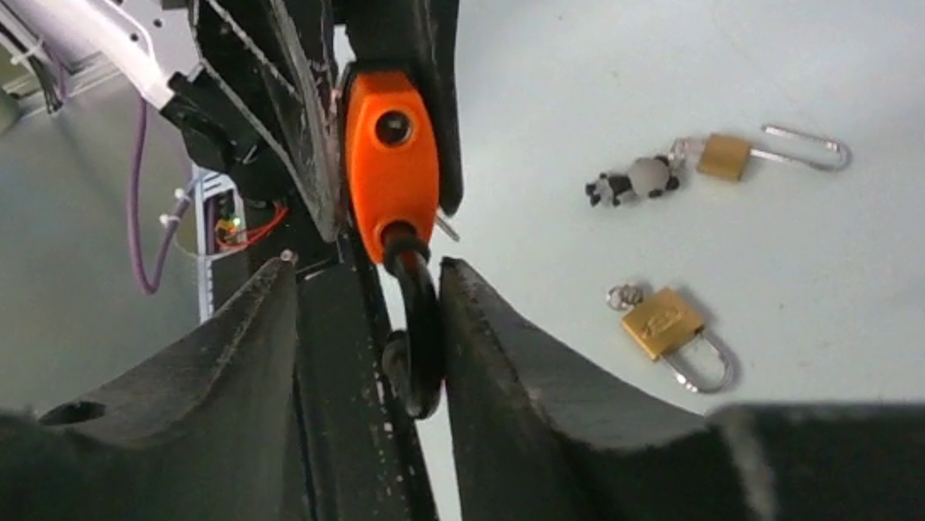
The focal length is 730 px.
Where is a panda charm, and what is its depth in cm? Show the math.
Position in the image: (646, 181)
Opposite edges: (589, 200), (673, 168)
Apparent size = sqrt((673 - 589)**2 + (200 - 168)**2) = 90 px
Physical size ~ 5.8 cm
Depth = focal length * physical size / apparent size = 730 * 5.8 / 90 = 47.0 cm
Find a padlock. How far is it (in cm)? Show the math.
Position in the image: (662, 322)
Opposite edges: (665, 361), (703, 322)
Apparent size = sqrt((703 - 665)**2 + (361 - 322)**2) = 54 px
Physical size ~ 3.1 cm
Depth = focal length * physical size / apparent size = 730 * 3.1 / 54 = 41.9 cm
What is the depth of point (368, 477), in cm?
44.6
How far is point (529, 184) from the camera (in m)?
0.531
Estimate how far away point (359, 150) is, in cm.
16.5
